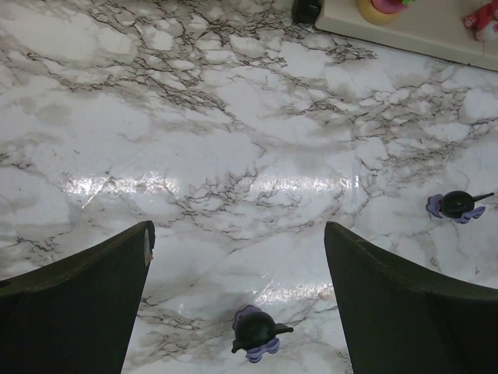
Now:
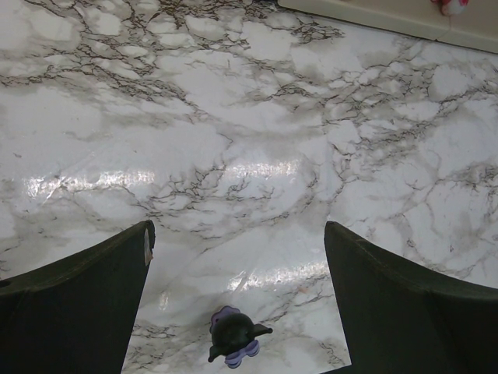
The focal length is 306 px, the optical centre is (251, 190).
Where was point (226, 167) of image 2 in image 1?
[257, 174]
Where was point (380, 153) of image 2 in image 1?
[407, 171]
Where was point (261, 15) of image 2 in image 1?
[298, 36]
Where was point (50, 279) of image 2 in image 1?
on the gripper
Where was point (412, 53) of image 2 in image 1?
[443, 76]
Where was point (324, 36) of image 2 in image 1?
[358, 57]
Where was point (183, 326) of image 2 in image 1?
[208, 320]
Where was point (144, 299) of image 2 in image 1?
[174, 291]
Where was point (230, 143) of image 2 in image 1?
[263, 152]
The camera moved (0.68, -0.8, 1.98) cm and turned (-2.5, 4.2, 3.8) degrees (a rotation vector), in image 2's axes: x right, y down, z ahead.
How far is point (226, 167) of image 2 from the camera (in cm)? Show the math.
Same point in image 1: (257, 174)
Lens distortion: small
With the camera's turn undone = (257, 174) rotated by (2.5, -4.2, -3.8) degrees = (233, 161)
Shift in x = 233 - 226 = 7 px, too small to triangulate
Depth by eye ≈ 30.4 cm
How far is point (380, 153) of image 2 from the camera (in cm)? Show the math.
Same point in image 1: (407, 171)
Lens distortion: small
With the camera's turn undone = (407, 171) rotated by (2.5, -4.2, -3.8) degrees = (378, 149)
Shift in y = 149 - 153 = -4 px, too small to triangulate
Depth by eye ≈ 36.6 cm
